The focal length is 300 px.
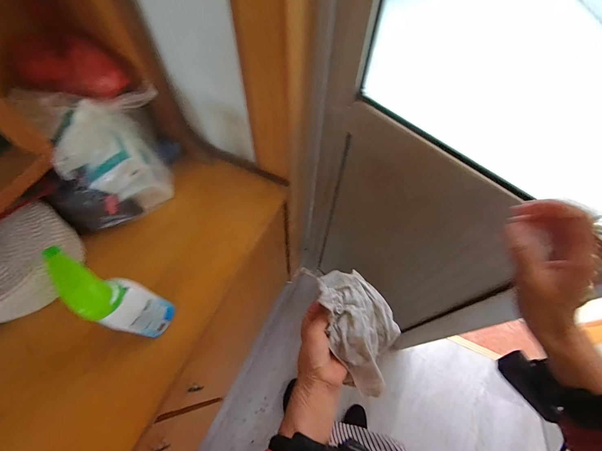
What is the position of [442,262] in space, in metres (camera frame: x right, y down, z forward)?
(0.356, 0.093, 0.740)

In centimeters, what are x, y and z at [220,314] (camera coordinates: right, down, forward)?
(-30.3, 33.8, 111.7)

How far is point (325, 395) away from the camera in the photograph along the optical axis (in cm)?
34.8

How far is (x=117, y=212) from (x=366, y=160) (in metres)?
0.485

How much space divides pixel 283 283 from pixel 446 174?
952 mm

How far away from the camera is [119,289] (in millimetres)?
383

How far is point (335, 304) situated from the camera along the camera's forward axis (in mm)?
373

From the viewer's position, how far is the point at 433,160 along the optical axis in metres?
0.476

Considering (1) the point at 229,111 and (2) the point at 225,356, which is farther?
(2) the point at 225,356

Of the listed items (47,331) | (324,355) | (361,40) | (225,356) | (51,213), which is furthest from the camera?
(225,356)

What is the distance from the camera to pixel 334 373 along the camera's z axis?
0.357 metres

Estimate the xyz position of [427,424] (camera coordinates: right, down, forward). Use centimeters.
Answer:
(48.3, 75.8, 112.3)

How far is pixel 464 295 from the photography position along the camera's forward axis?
0.744 meters

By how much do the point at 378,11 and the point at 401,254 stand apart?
59.6 cm

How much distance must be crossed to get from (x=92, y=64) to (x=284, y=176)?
1.232 ft

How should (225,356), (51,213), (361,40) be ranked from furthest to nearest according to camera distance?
1. (225,356)
2. (51,213)
3. (361,40)

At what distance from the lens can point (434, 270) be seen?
30.53 inches

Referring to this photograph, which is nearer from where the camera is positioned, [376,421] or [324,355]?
[324,355]

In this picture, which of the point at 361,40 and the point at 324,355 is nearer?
the point at 324,355

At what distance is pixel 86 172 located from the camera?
449 mm

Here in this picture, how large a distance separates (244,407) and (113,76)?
3.717 ft

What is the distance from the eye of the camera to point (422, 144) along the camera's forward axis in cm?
46.8

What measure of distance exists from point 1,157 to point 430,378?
1.402 m
